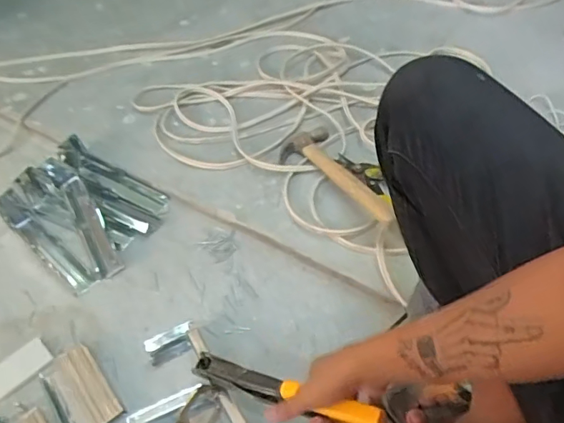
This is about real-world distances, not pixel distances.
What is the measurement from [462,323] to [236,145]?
67.5 centimetres

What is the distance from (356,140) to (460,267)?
57.4 cm

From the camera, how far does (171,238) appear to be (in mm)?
875

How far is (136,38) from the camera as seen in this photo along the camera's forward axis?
4.492 ft

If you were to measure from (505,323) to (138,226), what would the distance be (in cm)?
65.3

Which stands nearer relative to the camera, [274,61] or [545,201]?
[545,201]

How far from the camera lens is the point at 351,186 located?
856mm

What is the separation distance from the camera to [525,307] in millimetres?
358

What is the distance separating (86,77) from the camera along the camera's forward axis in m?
1.126

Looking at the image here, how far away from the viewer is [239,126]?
1038 millimetres

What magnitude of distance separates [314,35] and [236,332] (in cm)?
82.4

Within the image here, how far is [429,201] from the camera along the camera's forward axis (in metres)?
0.464

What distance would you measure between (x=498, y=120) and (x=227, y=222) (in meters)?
0.552

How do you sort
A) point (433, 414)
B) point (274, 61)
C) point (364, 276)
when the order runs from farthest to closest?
point (274, 61) → point (364, 276) → point (433, 414)

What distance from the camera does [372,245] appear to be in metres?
0.844

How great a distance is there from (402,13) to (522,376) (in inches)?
48.07

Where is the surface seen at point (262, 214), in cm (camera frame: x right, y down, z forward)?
(-3.7, 0.5, 89.8)

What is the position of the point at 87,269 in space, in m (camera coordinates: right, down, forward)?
(-0.340, 0.101, 0.828)

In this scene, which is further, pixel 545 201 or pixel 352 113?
pixel 352 113

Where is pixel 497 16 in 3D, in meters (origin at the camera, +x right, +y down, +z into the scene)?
(0.577, -0.524, 1.325)

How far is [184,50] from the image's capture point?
1243 millimetres

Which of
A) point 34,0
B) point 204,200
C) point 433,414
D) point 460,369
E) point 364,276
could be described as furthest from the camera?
point 34,0

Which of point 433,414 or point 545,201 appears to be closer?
point 545,201
